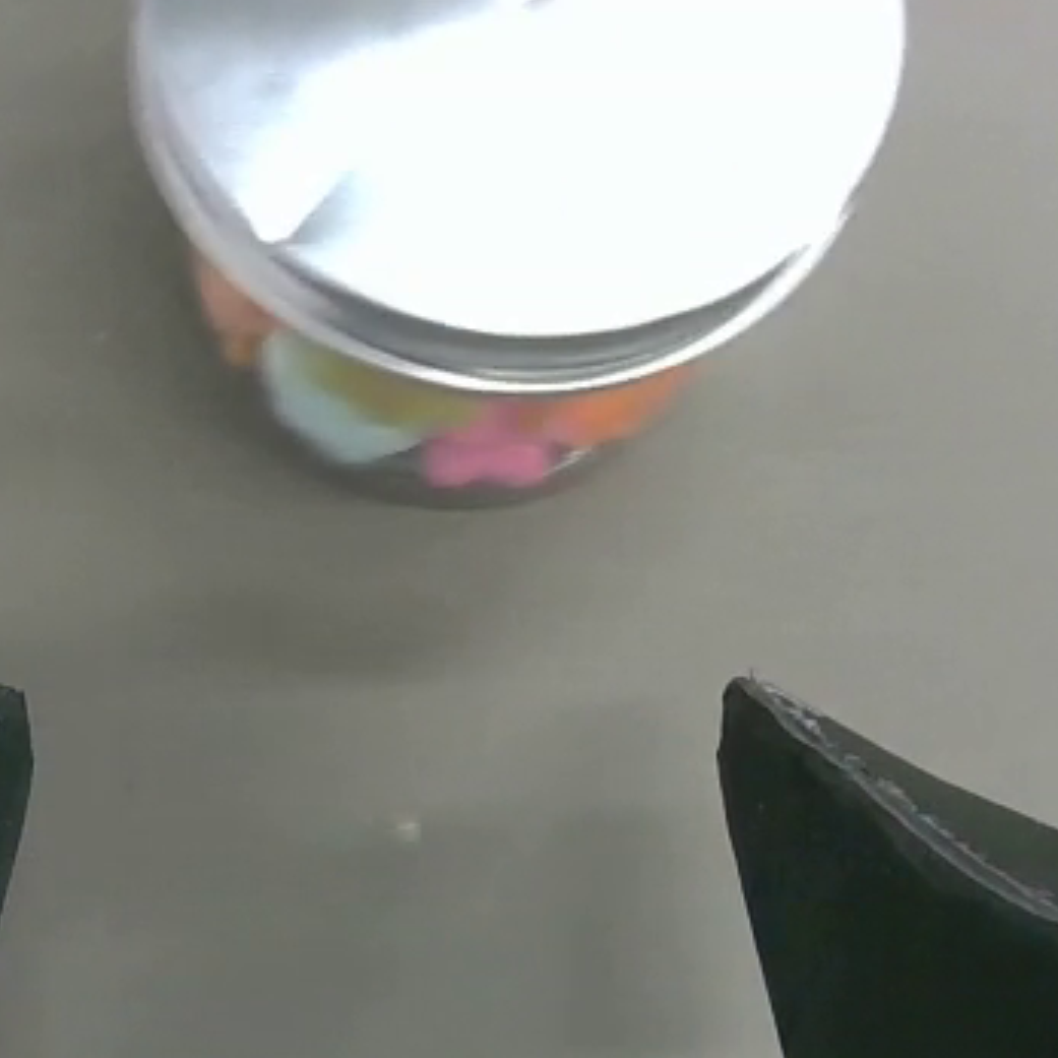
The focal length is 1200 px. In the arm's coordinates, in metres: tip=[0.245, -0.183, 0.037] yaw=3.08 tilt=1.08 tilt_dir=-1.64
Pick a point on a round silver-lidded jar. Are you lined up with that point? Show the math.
Round silver-lidded jar: pixel (513, 111)
Spot straight below the gripper: (371, 731)
Error right in the picture ~ 0.015 m
Error up in the picture ~ 0.059 m
Picture right, in the arm's axes = (cos(yaw), sin(yaw)) = (cos(3.08), sin(3.08)) = (-0.998, 0.062)
Picture up, in the arm's axes = (-sin(yaw), cos(yaw)) = (-0.062, -0.998)
Move = error right * picture right + error up * picture up = 0.015 * (-0.998, 0.062) + 0.059 * (-0.062, -0.998) = (-0.019, -0.058) m
New position = tip + move = (0.245, -0.183) + (-0.019, -0.058) = (0.226, -0.241) m
Length of the move = sqrt((-0.019)**2 + (-0.058)**2) = 0.061 m
Lined up (within 0.02 m)? 0.061 >= 0.02, so no
